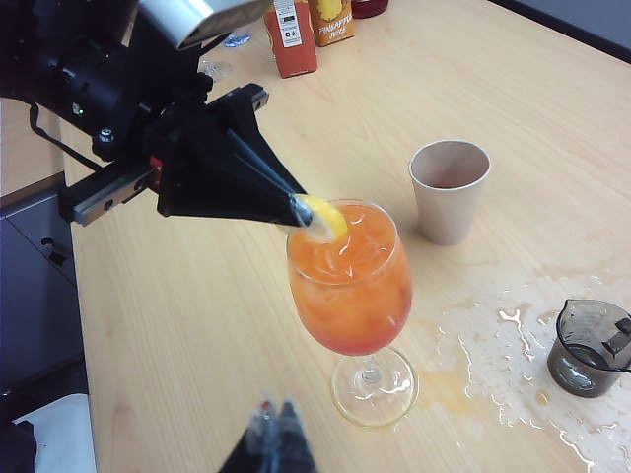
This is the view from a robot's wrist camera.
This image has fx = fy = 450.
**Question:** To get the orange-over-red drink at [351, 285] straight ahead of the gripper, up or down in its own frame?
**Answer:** Down

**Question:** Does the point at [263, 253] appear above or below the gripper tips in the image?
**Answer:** Above

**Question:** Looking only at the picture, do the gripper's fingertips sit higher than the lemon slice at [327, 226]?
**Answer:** No

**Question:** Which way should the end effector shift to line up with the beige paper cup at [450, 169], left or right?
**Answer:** Right

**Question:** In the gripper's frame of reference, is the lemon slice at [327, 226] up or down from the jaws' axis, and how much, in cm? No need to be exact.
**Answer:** Down: 5 cm

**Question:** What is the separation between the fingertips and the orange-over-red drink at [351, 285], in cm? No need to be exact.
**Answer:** 14 cm

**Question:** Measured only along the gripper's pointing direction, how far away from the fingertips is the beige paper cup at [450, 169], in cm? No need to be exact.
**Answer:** 38 cm

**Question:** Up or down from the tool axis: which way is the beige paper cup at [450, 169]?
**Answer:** Down

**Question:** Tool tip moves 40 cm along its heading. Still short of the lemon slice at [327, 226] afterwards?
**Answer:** No

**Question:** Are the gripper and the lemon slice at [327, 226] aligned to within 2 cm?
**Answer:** No

